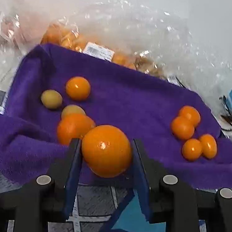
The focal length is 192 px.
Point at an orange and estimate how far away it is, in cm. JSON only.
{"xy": [107, 150], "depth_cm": 10.3}
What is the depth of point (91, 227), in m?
0.137
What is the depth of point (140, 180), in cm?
8.4
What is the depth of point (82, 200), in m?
0.156
